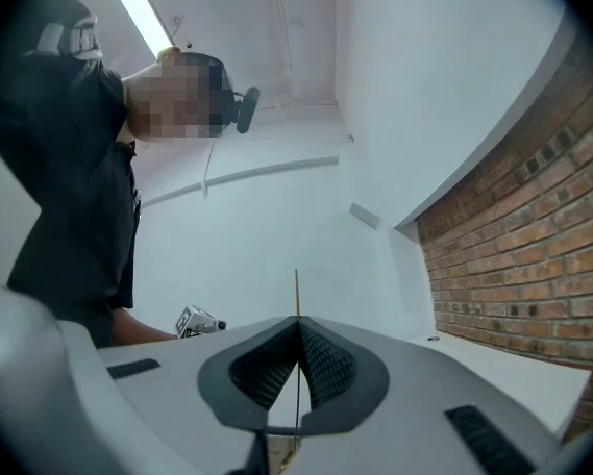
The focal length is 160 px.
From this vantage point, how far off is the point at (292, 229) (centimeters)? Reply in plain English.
The range from the camera to the point at (292, 229) is 116.8 cm.
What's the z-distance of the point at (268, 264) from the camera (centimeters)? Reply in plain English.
The z-distance from the camera to the point at (268, 264) is 111.1 cm.
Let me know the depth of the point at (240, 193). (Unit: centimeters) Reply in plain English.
From the lens, the point at (240, 193) is about 134.3 cm away.
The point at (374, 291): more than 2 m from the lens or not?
No.
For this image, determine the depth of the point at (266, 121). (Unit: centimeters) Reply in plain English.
Along the camera's viewing axis, the point at (266, 121) is 160.1 cm out.
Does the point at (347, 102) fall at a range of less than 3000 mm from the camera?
Yes.
